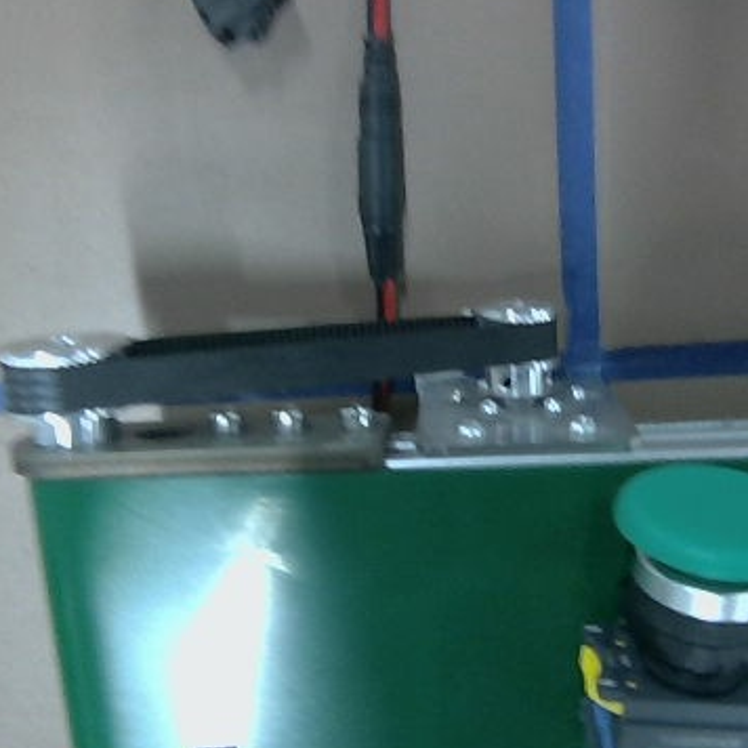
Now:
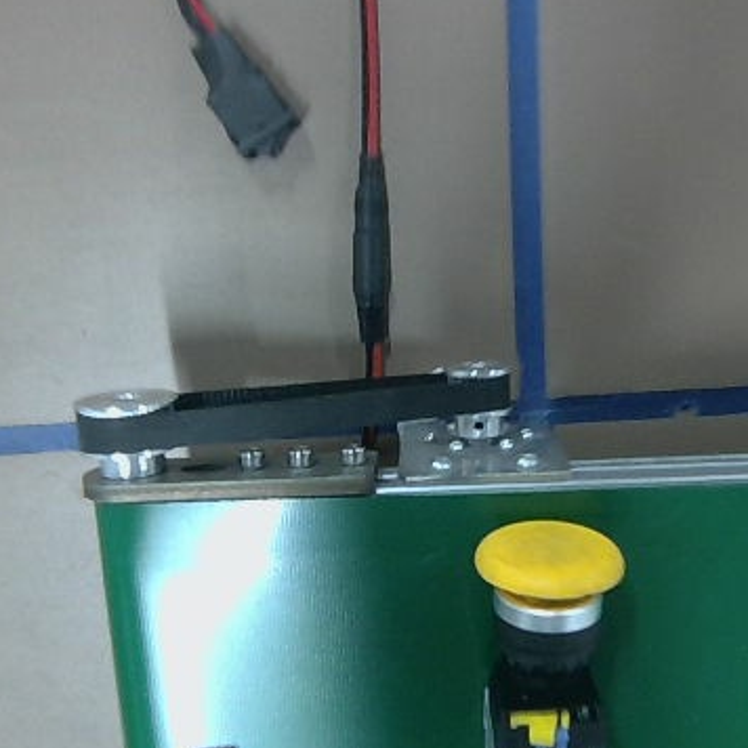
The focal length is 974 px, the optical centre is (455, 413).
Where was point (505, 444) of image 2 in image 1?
[551, 405]
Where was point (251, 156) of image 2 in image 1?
[226, 39]
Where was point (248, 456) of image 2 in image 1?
[223, 420]
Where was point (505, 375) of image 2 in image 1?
[550, 317]
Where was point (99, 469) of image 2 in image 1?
[31, 435]
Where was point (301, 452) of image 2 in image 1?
[291, 415]
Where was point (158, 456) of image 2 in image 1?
[108, 419]
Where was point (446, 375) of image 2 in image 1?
[476, 317]
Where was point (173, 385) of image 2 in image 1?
[138, 332]
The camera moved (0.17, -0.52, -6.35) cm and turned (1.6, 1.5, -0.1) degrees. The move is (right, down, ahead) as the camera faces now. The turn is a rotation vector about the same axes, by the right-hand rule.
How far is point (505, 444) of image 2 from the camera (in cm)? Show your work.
In image 1: (551, 405)
Lens distortion: small
Corrected for the turn = (551, 405) rotated by (-1.6, -1.5, 0.1) degrees = (525, 432)
Disparity in x = 525 - 505 = 20 px
Pixels from centre = 525 - 455 = 70 px
Depth = (focal length * move right - pixels from centre * move ahead) / disparity = (974 * 0.17 - 70 * (-6.35)) / 20 = (165.58 - (-444.5)) / 20 = 610.08 / 20 = 30.5 cm
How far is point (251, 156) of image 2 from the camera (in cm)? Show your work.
In image 1: (226, 39)
Lens distortion: small
Corrected for the turn = (226, 39) rotated by (-1.6, -1.5, 0.1) degrees = (202, 67)
Disparity in y = 67 - 156 = -89 px
Pixels from centre = 67 - 413 = -346 px
Depth = (focal length * move down - pixels from centre * move ahead) / disparity = (974 * (-0.52) - (-346) * (-6.35)) / (-89) = (-506.48 - 2197.1) / (-89) = -2703.58 / (-89) = 30.4 cm
